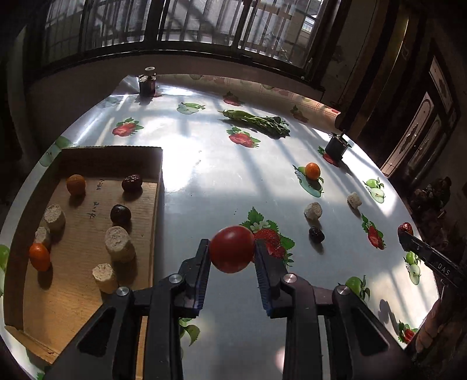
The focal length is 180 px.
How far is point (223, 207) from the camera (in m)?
0.246
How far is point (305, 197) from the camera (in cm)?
30.4
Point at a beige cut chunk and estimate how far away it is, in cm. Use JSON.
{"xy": [104, 276], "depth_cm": 12.3}
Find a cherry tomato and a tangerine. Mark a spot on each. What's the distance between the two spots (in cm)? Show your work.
Cherry tomato: pixel (232, 245), depth ≈ 10.6 cm
Tangerine: pixel (312, 169), depth ≈ 33.1 cm
Gap across the image ≈ 17.9 cm
Depth gap = 33.1 − 10.6 = 22.5 cm
Straight-line distance = √(gap across the image² + depth gap²) = √(17.9² + 22.5²) = 28.8 cm
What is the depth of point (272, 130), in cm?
43.2
